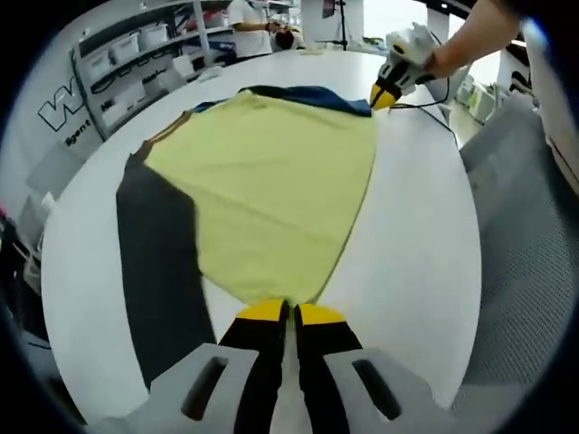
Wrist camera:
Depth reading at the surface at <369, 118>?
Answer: about 10.8 inches
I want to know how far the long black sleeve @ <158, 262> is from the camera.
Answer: about 5.7 inches
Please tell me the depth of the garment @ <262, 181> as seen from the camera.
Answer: about 7.8 inches
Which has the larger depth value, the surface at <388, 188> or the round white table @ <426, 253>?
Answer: the surface at <388, 188>
